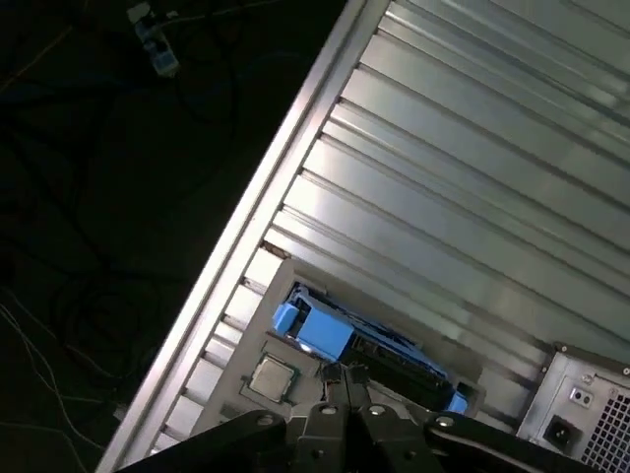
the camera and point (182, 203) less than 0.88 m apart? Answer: Nope.
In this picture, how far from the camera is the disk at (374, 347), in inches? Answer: From where the picture was taken, the disk at (374, 347) is about 8.6 in away.
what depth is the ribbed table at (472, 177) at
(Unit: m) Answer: The distance from the camera to the ribbed table at (472, 177) is 0.377 m.
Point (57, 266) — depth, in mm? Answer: The camera is separated from point (57, 266) by 1171 mm.
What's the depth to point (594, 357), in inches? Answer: Relative to the camera, point (594, 357) sits at a depth of 12.6 in.
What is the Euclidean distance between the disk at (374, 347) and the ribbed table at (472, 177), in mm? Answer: The vector from the disk at (374, 347) to the ribbed table at (472, 177) has a length of 233 mm.
